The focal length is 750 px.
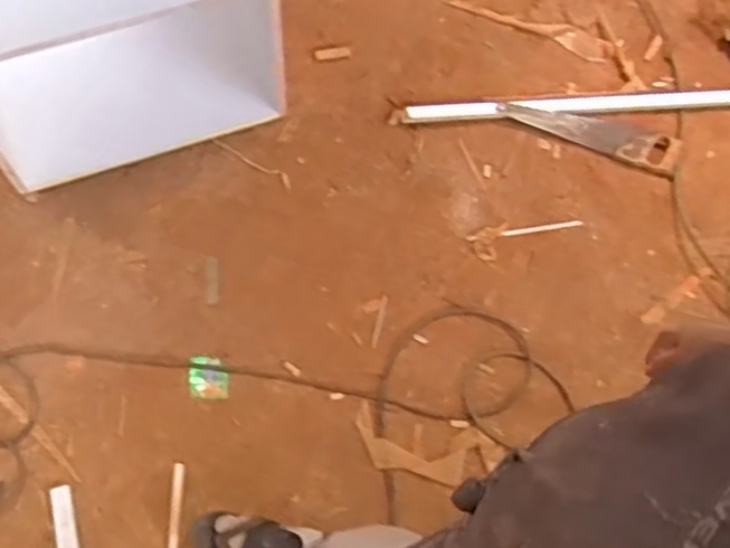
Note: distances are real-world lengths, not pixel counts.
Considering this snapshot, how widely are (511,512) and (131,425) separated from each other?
3.591 ft

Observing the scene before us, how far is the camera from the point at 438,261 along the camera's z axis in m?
1.50

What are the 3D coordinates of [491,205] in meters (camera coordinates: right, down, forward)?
(0.259, -0.142, 1.567)

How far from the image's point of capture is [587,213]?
62.63 inches

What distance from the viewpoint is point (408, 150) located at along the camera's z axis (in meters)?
1.59

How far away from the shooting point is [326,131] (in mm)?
1604

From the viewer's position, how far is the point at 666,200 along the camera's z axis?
5.290 ft

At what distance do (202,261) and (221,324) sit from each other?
0.14 m

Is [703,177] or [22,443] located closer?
[22,443]

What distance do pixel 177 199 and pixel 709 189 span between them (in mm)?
1116

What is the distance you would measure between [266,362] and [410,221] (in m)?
0.41

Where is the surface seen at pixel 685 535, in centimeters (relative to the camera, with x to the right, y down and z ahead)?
(10.0, 8.2, 24.2)

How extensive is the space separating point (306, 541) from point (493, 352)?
0.49m

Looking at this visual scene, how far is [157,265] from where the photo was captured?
1.44 meters

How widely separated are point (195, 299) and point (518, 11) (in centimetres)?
99.6

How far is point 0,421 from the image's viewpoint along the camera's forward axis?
4.349 feet

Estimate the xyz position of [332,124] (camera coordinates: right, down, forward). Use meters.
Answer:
(-0.070, -0.320, 1.610)

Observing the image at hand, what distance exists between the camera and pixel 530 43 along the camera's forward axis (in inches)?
67.80

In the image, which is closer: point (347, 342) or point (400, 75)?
point (347, 342)

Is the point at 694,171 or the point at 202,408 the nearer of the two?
the point at 202,408

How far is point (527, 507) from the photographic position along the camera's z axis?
367 millimetres
